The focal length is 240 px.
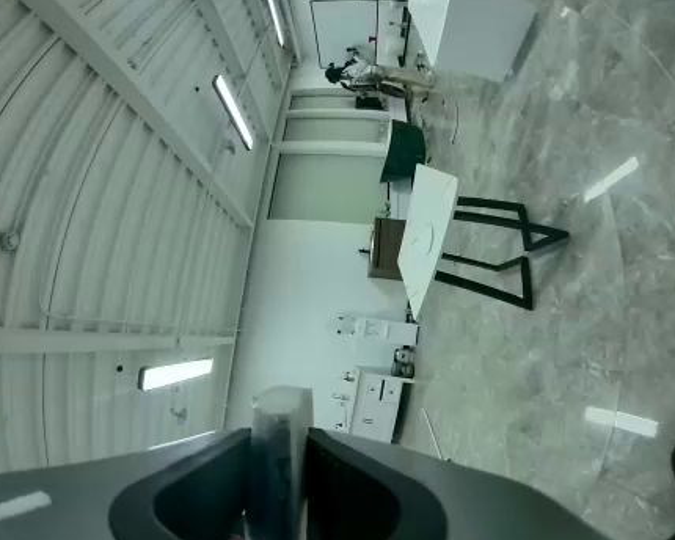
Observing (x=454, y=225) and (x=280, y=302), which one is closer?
(x=454, y=225)

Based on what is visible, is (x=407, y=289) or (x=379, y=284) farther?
(x=379, y=284)

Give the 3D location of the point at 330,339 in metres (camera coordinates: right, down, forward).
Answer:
(-0.094, 1.125, 3.743)

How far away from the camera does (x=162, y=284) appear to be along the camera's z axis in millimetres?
2097

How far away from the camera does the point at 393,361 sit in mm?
3653

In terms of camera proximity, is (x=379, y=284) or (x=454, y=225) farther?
(x=379, y=284)

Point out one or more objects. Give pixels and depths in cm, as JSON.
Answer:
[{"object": "white-topped table", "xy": [429, 231], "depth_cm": 127.6}]

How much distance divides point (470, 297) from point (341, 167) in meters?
3.772

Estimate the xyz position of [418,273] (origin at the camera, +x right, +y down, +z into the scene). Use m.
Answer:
(0.466, 0.015, 1.382)

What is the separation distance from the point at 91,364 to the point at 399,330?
368.5 cm

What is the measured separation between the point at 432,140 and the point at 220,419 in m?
5.808

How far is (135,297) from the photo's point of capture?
1710mm

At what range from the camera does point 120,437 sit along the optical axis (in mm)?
1285

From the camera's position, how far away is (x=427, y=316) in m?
3.252

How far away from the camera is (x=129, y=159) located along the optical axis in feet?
5.065

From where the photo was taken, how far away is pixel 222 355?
3455 mm

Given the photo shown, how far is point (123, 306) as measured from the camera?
1.552 meters

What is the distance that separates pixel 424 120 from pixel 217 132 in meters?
3.457
